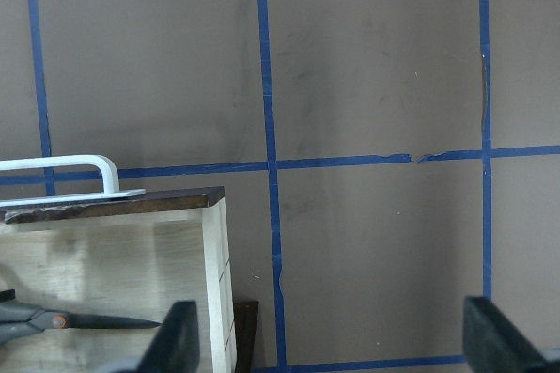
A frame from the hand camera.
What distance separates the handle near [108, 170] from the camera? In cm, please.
32.9 centimeters
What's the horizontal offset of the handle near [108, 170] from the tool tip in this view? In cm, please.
15.4 centimeters to the left
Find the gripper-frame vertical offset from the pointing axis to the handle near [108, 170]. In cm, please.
2.5 centimeters up
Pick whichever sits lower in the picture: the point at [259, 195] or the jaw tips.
the jaw tips
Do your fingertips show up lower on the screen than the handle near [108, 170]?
yes
